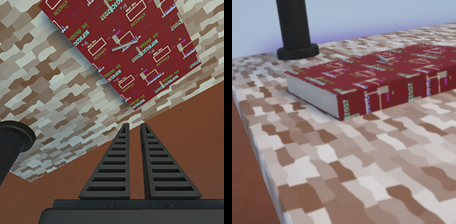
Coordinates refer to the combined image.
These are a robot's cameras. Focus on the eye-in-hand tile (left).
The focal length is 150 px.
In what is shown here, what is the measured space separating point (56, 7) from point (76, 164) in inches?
74.71

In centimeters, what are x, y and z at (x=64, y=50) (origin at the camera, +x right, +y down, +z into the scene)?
(-8.7, -11.4, 28.1)

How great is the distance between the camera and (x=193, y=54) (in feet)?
0.857

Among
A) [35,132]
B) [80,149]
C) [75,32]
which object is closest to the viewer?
[75,32]

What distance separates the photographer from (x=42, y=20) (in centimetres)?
25.5

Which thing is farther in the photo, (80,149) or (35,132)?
(80,149)

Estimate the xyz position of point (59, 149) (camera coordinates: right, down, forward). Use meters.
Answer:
(-0.142, 0.105, 0.421)

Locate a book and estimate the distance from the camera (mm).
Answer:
(122, 25), 234 mm

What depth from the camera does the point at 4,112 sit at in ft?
1.143

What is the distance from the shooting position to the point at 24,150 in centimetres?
38.8

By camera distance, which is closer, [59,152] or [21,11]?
[21,11]

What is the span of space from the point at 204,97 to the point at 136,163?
1.171 meters

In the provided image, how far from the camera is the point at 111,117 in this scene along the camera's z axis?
1.207 feet

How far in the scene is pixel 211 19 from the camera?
256mm

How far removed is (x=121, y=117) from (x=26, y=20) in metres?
0.259

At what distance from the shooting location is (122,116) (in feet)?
1.203

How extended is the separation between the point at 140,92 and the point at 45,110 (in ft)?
0.721

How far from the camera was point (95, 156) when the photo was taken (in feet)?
5.985
